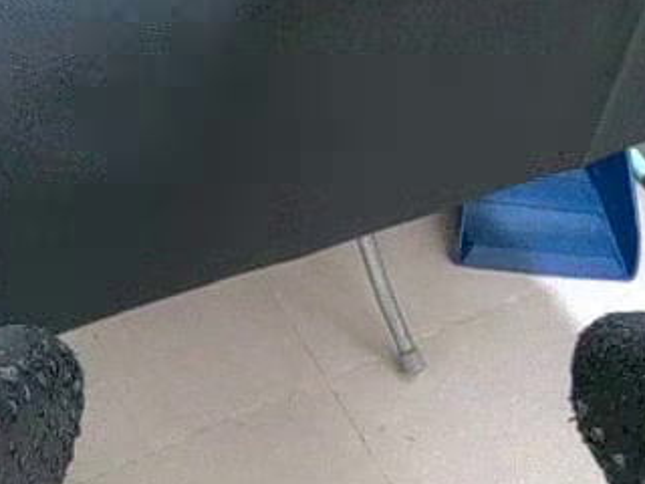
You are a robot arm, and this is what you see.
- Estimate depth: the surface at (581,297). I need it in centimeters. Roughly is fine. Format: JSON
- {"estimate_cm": 104}
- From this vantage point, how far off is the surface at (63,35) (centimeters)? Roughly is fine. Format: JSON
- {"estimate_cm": 23}
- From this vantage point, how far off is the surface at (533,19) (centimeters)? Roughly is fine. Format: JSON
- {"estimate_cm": 30}
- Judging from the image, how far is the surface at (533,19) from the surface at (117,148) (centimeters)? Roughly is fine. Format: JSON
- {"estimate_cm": 16}
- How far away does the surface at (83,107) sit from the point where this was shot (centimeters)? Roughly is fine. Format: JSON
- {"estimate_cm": 24}
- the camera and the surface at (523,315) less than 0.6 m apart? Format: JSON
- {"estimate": false}
